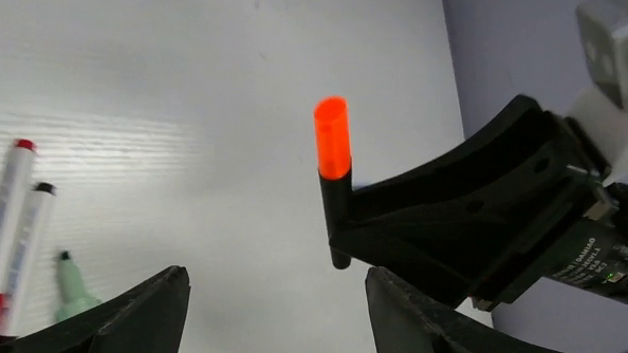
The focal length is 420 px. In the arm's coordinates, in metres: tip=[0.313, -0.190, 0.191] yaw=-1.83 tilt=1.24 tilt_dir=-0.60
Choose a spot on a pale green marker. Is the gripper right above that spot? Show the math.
Pale green marker: pixel (79, 301)
Where the gripper would land: (101, 295)
Error right in the picture ~ -0.015 m
Error up in the picture ~ -0.005 m
Picture right, in the arm's axes = (cos(yaw), sin(yaw)) = (cos(-1.83), sin(-1.83)) = (-0.256, -0.967)
Picture up, in the arm's axes = (-sin(yaw), cos(yaw)) = (0.967, -0.256)
Move = error right * picture right + error up * picture up = -0.015 * (-0.256, -0.967) + (-0.005) * (0.967, -0.256) = (-0.001, 0.016) m
Target = tip + move = (0.313, -0.190) + (-0.001, 0.016) = (0.312, -0.174) m
Length of the move = sqrt((-0.001)**2 + 0.016**2) = 0.016 m
Lined up (within 0.02 m)? 0.016 < 0.02, so yes
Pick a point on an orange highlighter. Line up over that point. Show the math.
Orange highlighter: pixel (330, 114)
Where the gripper would land: (101, 295)
Error right in the picture ~ 0.038 m
Error up in the picture ~ 0.077 m
Picture right, in the arm's axes = (cos(yaw), sin(yaw)) = (cos(-1.83), sin(-1.83)) = (-0.256, -0.967)
Picture up, in the arm's axes = (-sin(yaw), cos(yaw)) = (0.967, -0.256)
Move = error right * picture right + error up * picture up = 0.038 * (-0.256, -0.967) + 0.077 * (0.967, -0.256) = (0.065, -0.056) m
Target = tip + move = (0.313, -0.190) + (0.065, -0.056) = (0.378, -0.246) m
Length of the move = sqrt(0.065**2 + (-0.056)**2) = 0.086 m
Lined up before the move (within 0.02 m)? 0.086 >= 0.02, so no
